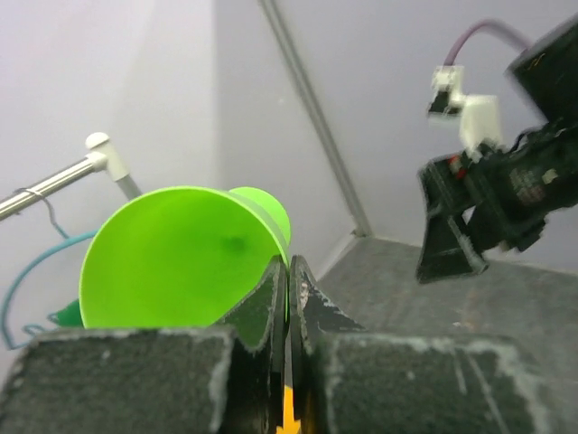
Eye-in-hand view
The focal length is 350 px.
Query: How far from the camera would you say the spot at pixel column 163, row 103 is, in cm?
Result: 69.2 cm
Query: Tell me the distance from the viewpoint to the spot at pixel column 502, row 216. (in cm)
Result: 28.6 cm
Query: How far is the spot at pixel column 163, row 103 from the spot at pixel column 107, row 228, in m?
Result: 0.629 m
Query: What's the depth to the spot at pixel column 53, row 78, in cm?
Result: 57.4 cm
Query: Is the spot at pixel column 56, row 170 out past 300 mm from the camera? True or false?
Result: true
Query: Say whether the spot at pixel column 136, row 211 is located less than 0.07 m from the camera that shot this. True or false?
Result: false
